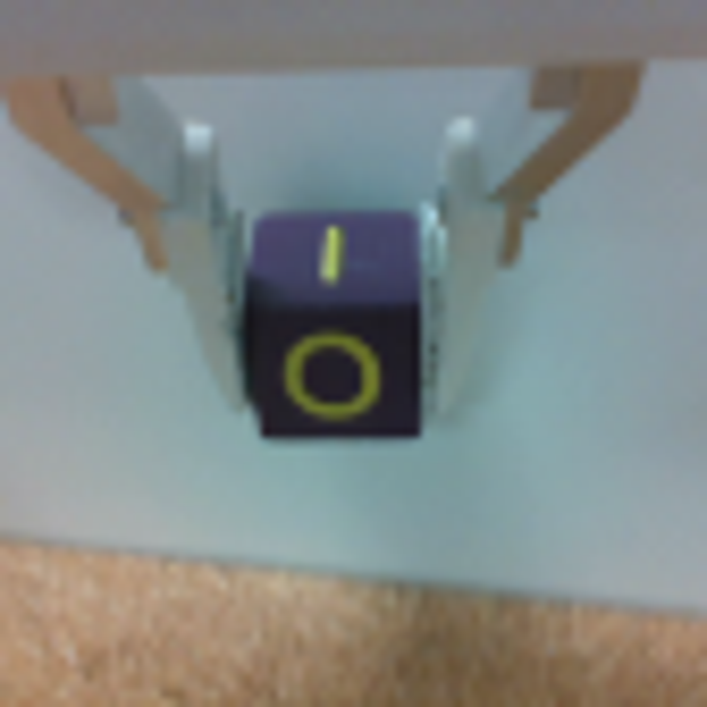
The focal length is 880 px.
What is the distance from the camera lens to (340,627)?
254 mm

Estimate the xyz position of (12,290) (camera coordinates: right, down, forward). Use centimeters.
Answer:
(-8.8, -1.6, 22.6)

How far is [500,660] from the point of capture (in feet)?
0.800

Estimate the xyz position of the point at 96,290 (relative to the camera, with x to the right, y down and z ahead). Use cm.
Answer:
(-6.6, -1.6, 22.3)

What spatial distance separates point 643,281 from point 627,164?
0.029 m

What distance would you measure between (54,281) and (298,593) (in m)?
0.112

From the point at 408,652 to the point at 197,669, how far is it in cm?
6.0

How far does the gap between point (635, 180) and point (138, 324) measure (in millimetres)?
125

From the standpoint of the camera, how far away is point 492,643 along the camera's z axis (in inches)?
9.71

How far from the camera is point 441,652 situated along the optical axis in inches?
9.71

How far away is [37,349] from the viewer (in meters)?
0.235

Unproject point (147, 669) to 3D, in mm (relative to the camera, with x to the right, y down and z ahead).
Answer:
(-61, 89, 253)

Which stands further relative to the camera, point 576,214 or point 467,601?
point 467,601

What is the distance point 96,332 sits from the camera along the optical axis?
23.0cm

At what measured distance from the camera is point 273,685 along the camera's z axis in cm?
24.7

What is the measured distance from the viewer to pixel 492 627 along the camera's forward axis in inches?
9.81

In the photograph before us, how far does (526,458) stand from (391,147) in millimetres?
91

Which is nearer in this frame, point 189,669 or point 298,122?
point 298,122

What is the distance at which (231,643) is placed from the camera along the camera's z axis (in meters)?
0.255

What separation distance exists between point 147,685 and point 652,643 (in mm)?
140
